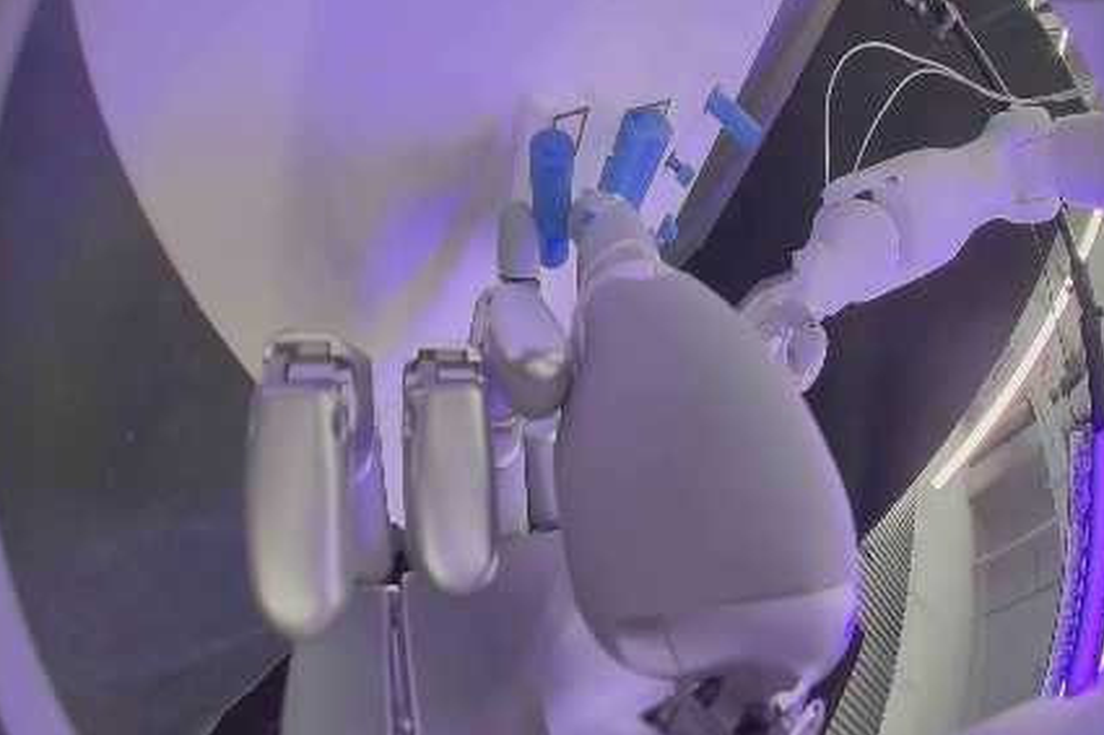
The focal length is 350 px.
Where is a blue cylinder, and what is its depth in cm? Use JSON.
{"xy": [645, 133], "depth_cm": 14.8}
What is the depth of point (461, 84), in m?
0.09
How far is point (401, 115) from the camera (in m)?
0.08
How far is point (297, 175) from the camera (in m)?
0.07
